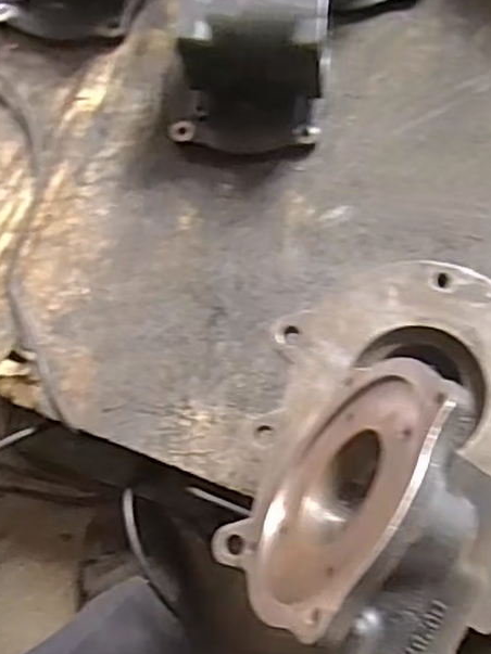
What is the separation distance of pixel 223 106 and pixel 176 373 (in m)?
0.244

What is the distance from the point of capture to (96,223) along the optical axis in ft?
2.396

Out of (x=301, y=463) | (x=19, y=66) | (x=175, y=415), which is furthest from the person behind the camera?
(x=19, y=66)

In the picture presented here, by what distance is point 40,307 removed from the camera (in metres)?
0.706

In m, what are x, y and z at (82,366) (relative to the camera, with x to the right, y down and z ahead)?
(-0.145, 0.036, 0.686)

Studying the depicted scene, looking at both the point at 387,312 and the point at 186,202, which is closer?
the point at 387,312

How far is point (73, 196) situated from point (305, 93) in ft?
0.787

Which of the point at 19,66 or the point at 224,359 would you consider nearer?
the point at 224,359

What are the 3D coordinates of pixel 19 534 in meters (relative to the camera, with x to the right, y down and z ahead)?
(-0.244, 0.226, 0.823)

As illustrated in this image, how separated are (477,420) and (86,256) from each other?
1.334ft

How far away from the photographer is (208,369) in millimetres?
669

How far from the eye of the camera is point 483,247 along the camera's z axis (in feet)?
2.189

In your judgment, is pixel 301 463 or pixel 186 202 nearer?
pixel 301 463

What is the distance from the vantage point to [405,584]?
0.365 meters

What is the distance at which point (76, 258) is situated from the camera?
72.3 cm

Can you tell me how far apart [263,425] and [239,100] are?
327mm

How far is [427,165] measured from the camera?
0.697 meters

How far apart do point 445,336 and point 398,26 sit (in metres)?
0.391

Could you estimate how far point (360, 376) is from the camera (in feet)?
1.490

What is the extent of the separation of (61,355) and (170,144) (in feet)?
0.742

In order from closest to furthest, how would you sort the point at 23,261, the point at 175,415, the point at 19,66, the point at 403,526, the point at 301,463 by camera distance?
the point at 403,526
the point at 301,463
the point at 175,415
the point at 23,261
the point at 19,66

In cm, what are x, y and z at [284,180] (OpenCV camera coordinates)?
(3.7, -13.6, 71.2)

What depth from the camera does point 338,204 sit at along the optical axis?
69.9 cm
